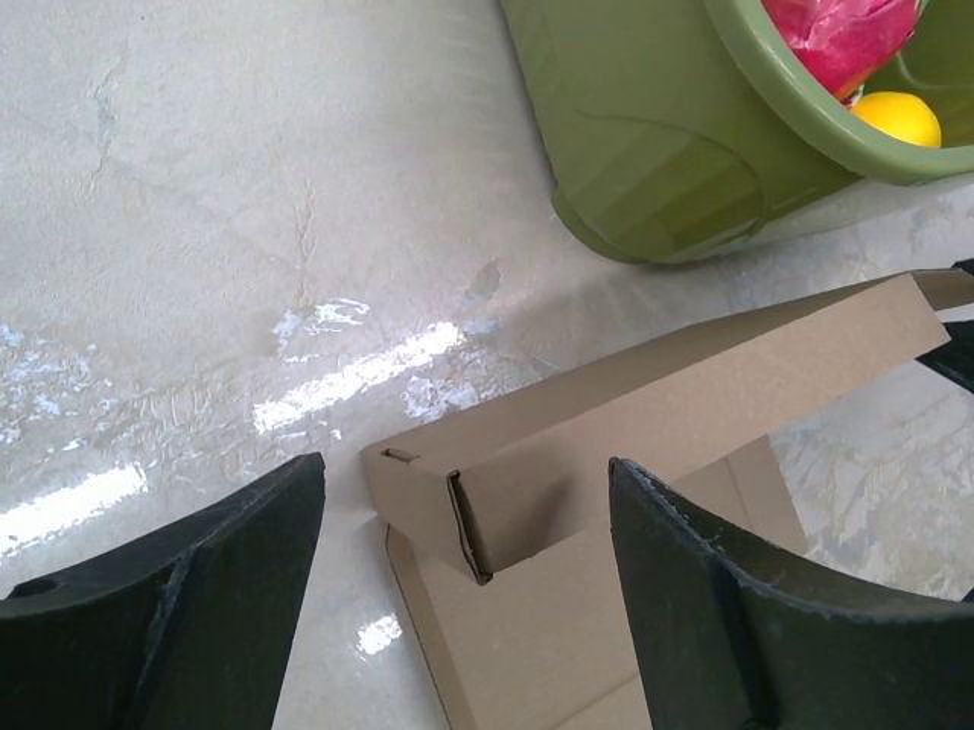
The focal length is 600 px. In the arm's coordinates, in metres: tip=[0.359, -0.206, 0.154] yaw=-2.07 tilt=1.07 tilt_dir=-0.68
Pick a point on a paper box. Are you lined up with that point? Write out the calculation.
Paper box: pixel (492, 495)
Spot straight below the gripper: (447, 469)
Gap right in the image ≈ 0.011 m
Gap up in the image ≈ -0.007 m
Image right, in the arm's axes = (cos(yaw), sin(yaw)) = (cos(-2.07), sin(-2.07)) = (-0.479, -0.878)
Image up, in the arm's axes = (-sin(yaw), cos(yaw)) = (0.878, -0.479)
Move = gap right × image right + gap up × image up = 0.011 × (-0.479, -0.878) + (-0.007) × (0.878, -0.479) = (-0.011, -0.006) m
Goal = tip + move = (0.359, -0.206) + (-0.011, -0.006) = (0.348, -0.212) m
Distance to move = √((-0.011)² + (-0.006)²) = 0.013 m
Lined up (within 0.02 m)? 0.013 < 0.02, so yes
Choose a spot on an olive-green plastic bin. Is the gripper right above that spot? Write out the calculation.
Olive-green plastic bin: pixel (691, 133)
Spot straight below the gripper: (447, 469)
Gap right in the image ≈ 0.094 m
Gap up in the image ≈ 0.126 m
Image right, in the arm's axes = (cos(yaw), sin(yaw)) = (cos(-2.07), sin(-2.07)) = (-0.479, -0.878)
Image up, in the arm's axes = (-sin(yaw), cos(yaw)) = (0.878, -0.479)
Move = gap right × image right + gap up × image up = 0.094 × (-0.479, -0.878) + 0.126 × (0.878, -0.479) = (0.066, -0.143) m
Goal = tip + move = (0.359, -0.206) + (0.066, -0.143) = (0.425, -0.349) m
Distance to move = √(0.066² + (-0.143)²) = 0.157 m
Lined up (within 0.02 m)? 0.157 ≥ 0.02, so no
